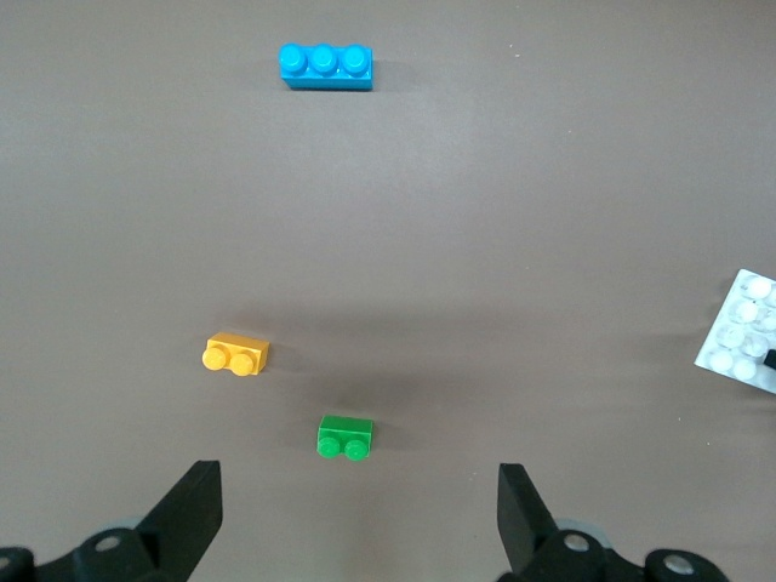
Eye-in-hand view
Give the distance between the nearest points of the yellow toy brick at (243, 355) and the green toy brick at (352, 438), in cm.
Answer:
9.5
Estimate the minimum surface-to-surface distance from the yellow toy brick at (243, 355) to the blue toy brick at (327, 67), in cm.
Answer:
28.6
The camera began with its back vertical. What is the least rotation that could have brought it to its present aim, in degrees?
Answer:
80
